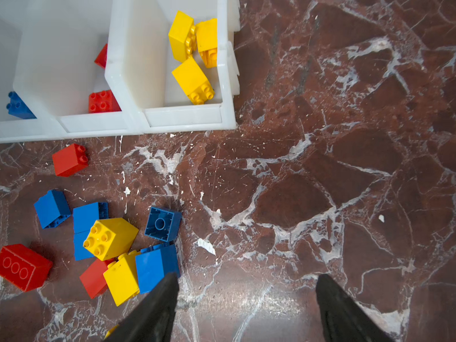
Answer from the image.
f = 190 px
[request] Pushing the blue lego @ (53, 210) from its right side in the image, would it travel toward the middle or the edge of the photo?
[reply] the edge
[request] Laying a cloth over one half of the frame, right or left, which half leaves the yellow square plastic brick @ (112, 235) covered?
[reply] left
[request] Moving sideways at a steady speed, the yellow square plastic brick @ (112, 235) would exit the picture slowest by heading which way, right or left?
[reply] right
